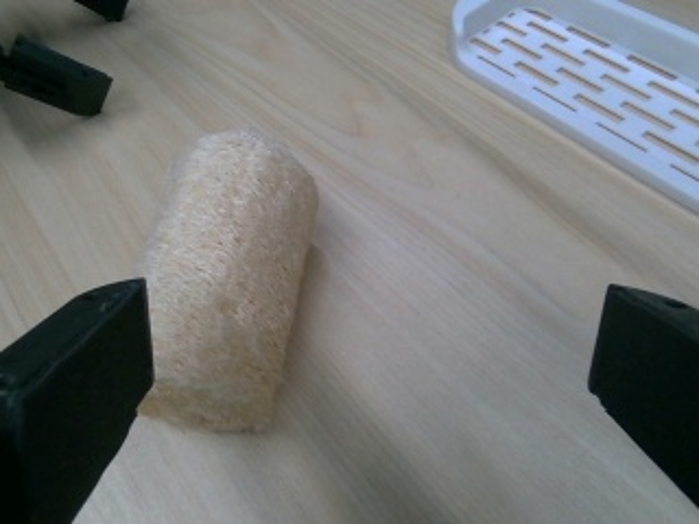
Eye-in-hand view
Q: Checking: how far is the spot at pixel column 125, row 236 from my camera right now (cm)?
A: 18.8 cm, roughly.
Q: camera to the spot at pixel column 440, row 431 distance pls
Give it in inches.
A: About 5.6 in.
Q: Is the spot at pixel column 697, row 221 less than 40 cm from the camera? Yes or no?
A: Yes.
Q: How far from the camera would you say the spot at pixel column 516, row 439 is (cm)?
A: Depth: 14.0 cm.
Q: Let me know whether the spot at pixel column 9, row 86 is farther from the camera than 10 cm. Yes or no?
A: Yes.
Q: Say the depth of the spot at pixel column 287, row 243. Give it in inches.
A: It's about 5.5 in away.
